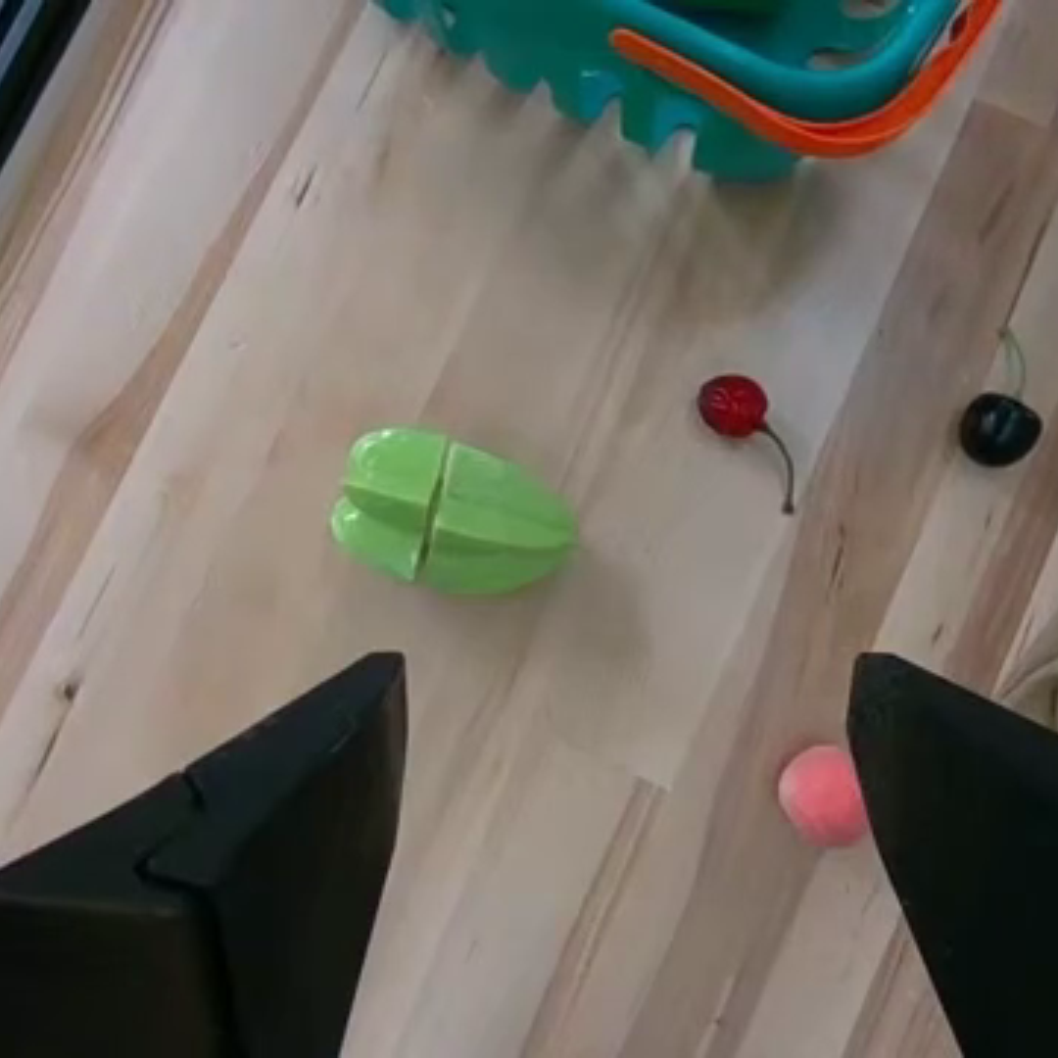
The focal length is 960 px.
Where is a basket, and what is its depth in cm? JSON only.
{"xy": [703, 72], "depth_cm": 27.6}
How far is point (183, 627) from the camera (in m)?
0.333
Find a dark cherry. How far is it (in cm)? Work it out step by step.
Location: (1003, 427)
Edges: (977, 463), (1018, 401)
Apparent size = sqrt((1018 - 977)**2 + (463 - 401)**2) = 74 px
Real size ~ 2.4 cm
Depth = focal length * real size / apparent size = 960 * 2.4 / 74 = 31.1 cm
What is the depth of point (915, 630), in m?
0.331
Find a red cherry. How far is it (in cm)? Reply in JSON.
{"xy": [736, 401], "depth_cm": 32.4}
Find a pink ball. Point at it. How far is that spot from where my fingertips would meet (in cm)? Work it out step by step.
Where the fingertips would meet: at (650, 703), depth ~ 11.0 cm
Pink ball: at (821, 794), depth ~ 30.2 cm
Forward = object depth - fingertip depth = 30.2 - 11.0 = 19.2 cm
Right of the fingertips ~ 7.2 cm
Down from the fingertips ~ 6.3 cm
Distance = sqrt(forward**2 + right**2 + down**2) = sqrt(19.2**2 + 7.2**2 + 6.3**2) = 21.5 cm
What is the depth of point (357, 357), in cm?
34.2
